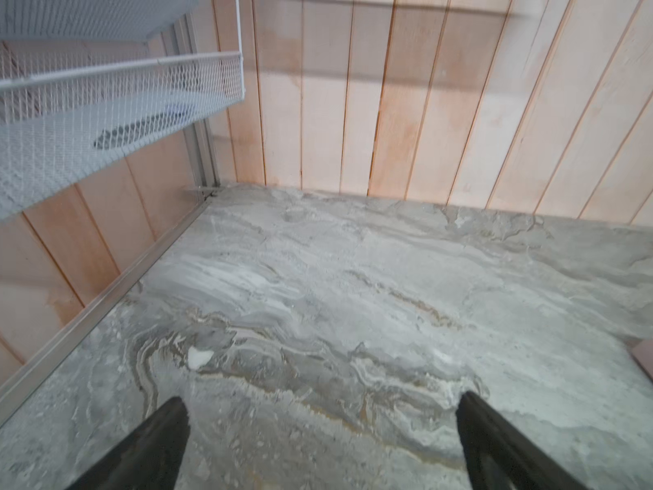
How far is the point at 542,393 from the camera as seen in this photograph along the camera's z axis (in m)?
0.208

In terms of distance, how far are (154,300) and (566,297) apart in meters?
0.416

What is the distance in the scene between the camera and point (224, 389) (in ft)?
0.646

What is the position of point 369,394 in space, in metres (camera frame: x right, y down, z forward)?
(0.031, 0.103, 0.200)

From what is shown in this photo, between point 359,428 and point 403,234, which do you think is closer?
point 359,428

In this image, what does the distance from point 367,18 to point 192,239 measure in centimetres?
35.2

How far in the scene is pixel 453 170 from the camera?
0.449 m

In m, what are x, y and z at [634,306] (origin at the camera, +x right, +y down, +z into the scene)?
(0.315, 0.059, 0.285)

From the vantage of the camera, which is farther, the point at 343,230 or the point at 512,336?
the point at 343,230

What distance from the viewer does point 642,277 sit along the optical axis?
323 mm

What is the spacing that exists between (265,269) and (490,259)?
268 mm

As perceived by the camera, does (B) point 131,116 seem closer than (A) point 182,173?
Yes

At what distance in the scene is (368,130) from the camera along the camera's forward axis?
436 mm

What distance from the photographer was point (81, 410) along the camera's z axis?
0.593 ft

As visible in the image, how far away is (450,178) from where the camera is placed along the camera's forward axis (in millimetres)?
455

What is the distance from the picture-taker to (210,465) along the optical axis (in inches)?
6.35

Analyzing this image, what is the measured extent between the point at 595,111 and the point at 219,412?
56.3cm
